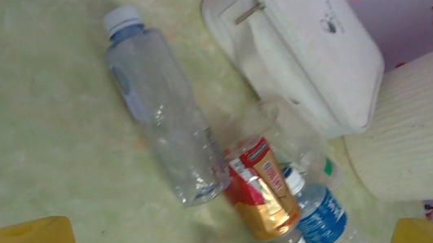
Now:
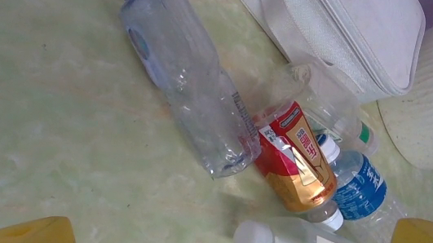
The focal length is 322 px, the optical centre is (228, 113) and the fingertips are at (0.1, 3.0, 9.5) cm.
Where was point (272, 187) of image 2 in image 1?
[241, 217]
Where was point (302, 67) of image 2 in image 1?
[271, 105]
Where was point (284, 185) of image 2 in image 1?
[251, 214]
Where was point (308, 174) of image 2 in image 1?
[274, 204]
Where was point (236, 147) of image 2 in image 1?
[207, 177]
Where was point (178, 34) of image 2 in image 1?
[157, 74]
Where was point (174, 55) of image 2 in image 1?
[153, 93]
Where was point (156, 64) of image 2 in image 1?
[136, 100]
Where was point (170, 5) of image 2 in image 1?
[151, 48]
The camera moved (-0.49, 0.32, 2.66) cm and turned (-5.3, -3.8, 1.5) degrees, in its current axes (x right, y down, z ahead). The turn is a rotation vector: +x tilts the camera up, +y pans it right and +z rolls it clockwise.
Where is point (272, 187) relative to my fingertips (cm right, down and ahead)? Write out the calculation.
Same point in image 1: (241, 217)
Lens distortion: small
Without the rotation = (241, 217) rotated by (5.3, 3.8, -1.5) degrees = (264, 185)
Disparity in x = 264 - 272 = -8 px, too small to triangulate
Depth: about 30.1 cm
Right of the camera = (x - centre x) * depth / focal length = (272 - 228) * 30.1 / 322 = 4.1 cm
Down from the camera = (y - centre y) * depth / focal length = (187 - 113) * 30.1 / 322 = 6.9 cm
Offset = (right, down, depth) - fingertips = (4.1, 6.9, 30.1) - (0.1, 3.0, 9.5) = (4.0, 3.9, 20.6) cm
Between the fingers? no
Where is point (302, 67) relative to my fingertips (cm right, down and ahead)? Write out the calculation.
Same point in image 1: (271, 105)
Lens distortion: small
Without the rotation = (271, 105) rotated by (5.3, 3.8, -1.5) degrees = (293, 73)
Disparity in x = 293 - 302 = -9 px, too small to triangulate
Depth: about 32.7 cm
Right of the camera: about 7.6 cm
Down from the camera: about -4.8 cm
Offset = (right, down, depth) - fingertips = (7.6, -4.8, 32.7) - (0.1, 3.0, 9.5) = (7.5, -7.8, 23.2) cm
Between the fingers? no
